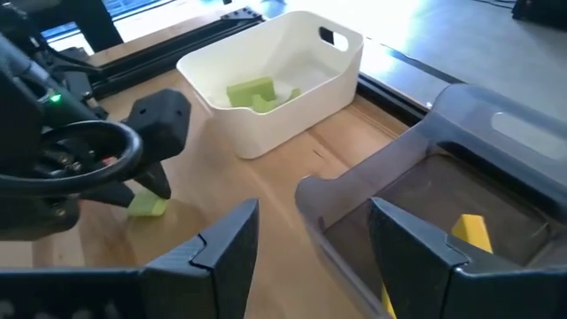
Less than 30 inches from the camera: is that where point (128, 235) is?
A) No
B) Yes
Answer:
B
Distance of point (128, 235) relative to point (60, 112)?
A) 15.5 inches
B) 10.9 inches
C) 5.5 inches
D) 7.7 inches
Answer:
C
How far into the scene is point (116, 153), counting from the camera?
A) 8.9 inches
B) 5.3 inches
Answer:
A
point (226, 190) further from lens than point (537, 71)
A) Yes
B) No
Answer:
B
